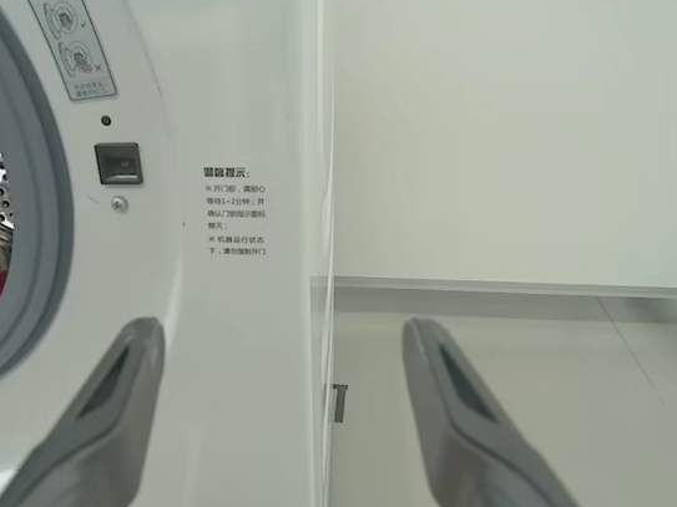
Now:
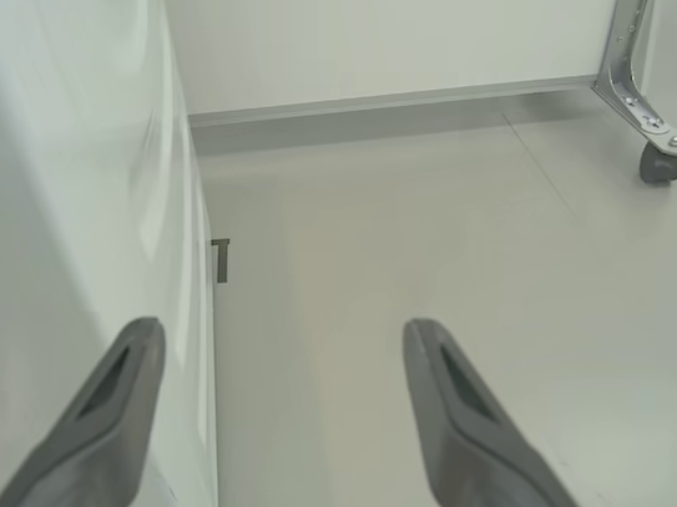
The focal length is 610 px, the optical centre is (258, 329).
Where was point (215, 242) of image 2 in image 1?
[335, 386]
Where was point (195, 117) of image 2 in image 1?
[338, 278]
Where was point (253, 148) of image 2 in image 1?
[376, 310]
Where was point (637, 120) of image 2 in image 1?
out of view
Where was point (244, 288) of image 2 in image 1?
[360, 431]
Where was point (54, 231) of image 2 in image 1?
[306, 366]
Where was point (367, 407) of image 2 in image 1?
out of view
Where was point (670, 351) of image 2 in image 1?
out of view
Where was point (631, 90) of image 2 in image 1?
out of view
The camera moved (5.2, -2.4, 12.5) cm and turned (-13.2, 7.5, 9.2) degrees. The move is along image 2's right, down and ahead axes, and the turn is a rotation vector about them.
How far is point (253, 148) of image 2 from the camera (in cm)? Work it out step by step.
Same point in image 1: (376, 310)
Lens distortion: small
Without the rotation = (376, 310) rotated by (13.2, -7.5, -9.2) degrees = (281, 155)
Parallax in x = 281 - 253 = 28 px
Pixels from centre = 281 - 258 = 23 px
Depth = (focal length * move right - pixels from centre * move ahead) / parallax = (610 * 5.2 - 23 * 12.5) / 28 = (3172 - 287.5) / 28 = 2884.5 / 28 = 103.0 cm
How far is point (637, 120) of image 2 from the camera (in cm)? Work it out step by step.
Same point in image 1: out of view, so can't triangulate
Estimated depth ≈ 82.2 cm
